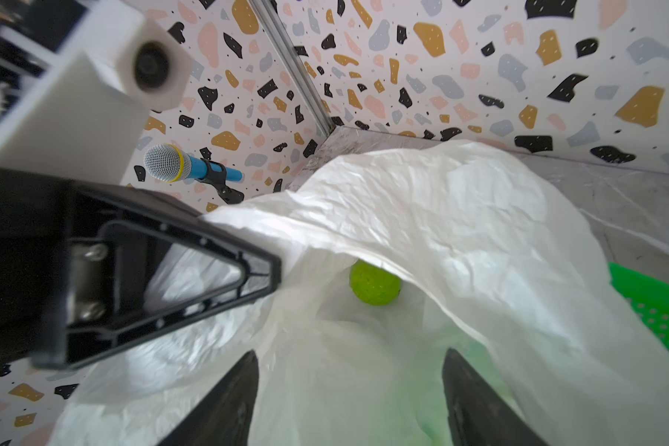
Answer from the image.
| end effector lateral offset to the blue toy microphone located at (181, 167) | left by 0.243 m |
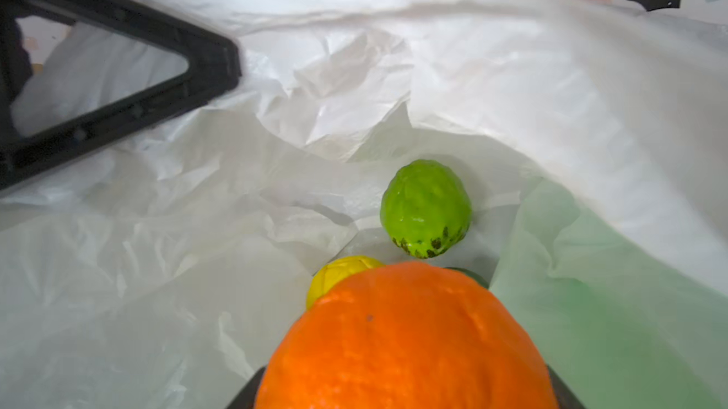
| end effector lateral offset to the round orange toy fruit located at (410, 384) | right by 0.002 m |
